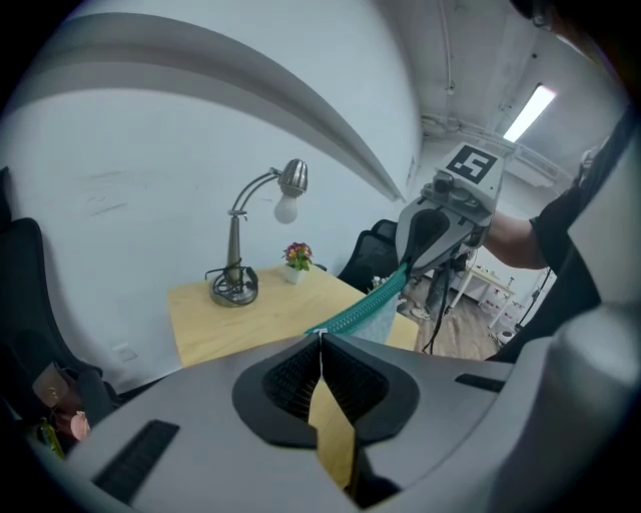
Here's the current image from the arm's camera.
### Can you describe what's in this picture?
A gripper camera looks toward a light wooden table holding a silver desk lamp and a small pot of colourful flowers, with black chairs nearby and a person on the right holding another gripper with a black and white marker on it.

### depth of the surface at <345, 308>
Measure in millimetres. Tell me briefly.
I'd say 497 millimeters.

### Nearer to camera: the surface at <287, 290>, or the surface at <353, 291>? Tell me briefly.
The surface at <287, 290> is closer.

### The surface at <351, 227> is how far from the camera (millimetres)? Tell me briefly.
Looks like 1524 millimeters.

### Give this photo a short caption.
A gripper's view of a wooden table with a desk lamp and a small potted plant.

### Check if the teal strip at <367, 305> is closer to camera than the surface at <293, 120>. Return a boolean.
true

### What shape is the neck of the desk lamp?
The lamp's neck curves over in an arch.

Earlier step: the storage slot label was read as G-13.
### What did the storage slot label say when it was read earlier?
The storage slot label said G-13.

